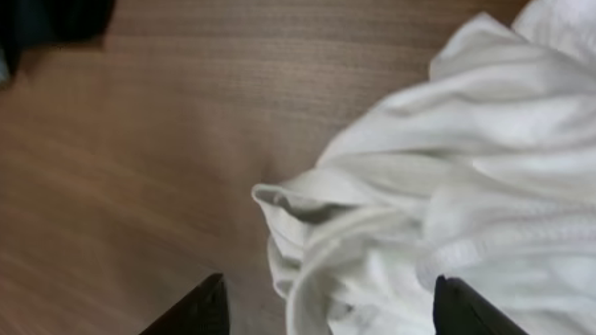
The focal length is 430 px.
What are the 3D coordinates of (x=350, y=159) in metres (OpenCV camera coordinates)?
(0.023, -0.004, 0.187)

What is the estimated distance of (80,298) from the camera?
14.36 inches

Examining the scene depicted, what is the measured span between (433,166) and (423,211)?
0.059 ft

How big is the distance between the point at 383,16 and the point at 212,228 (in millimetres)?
171

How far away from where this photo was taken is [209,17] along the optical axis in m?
0.29

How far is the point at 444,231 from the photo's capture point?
0.504 feet

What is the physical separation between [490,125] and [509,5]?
0.274 ft

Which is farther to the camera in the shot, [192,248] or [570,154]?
[192,248]

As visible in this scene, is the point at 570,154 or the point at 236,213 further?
the point at 236,213

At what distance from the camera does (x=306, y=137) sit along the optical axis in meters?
0.25

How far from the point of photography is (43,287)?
392 mm

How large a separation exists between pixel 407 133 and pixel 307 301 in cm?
7.8

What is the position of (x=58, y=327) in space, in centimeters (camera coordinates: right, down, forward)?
(-19.3, 13.0, 37.9)

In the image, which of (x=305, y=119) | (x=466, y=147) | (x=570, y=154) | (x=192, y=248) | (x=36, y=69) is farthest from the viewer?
(x=36, y=69)

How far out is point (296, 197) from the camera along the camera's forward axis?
0.727ft

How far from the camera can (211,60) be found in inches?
11.41

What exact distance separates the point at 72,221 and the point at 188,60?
17.3 cm

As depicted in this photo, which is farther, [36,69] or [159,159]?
[36,69]

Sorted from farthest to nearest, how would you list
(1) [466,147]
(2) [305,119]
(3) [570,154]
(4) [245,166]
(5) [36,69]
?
(5) [36,69] > (4) [245,166] > (2) [305,119] > (1) [466,147] > (3) [570,154]

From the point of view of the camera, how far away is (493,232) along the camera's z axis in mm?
143

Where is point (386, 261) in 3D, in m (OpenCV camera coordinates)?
(0.035, 0.037, 0.169)

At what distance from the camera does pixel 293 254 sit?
0.744ft

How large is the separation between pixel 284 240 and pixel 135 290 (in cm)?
15.7
